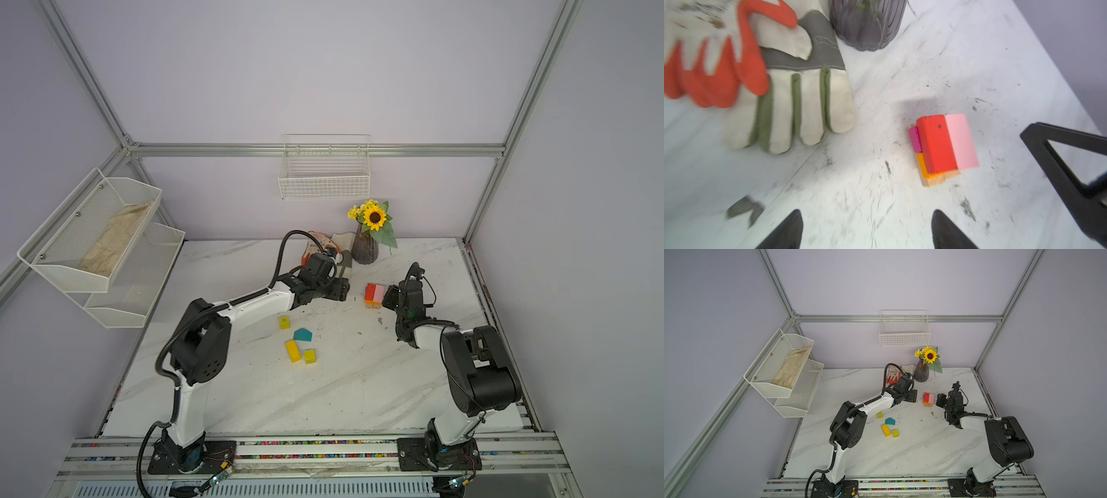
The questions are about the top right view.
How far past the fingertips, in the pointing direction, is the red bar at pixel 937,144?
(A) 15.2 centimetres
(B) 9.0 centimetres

(B) 9.0 centimetres

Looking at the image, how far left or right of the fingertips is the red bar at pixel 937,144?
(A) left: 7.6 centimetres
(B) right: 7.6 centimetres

(B) right: 7.6 centimetres

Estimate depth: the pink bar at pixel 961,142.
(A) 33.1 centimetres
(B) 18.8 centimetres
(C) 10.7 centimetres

(B) 18.8 centimetres

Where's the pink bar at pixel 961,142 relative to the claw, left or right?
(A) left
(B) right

(B) right

